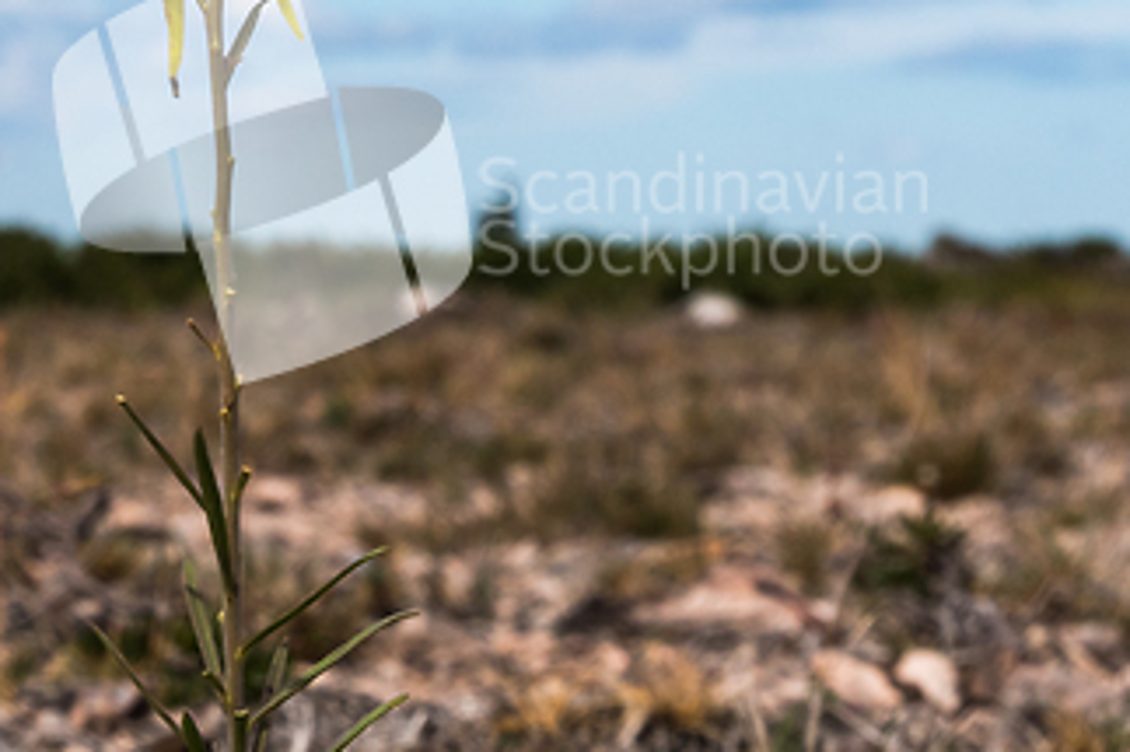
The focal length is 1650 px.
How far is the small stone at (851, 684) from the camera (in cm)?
382.8
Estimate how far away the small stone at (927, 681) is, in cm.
388.9
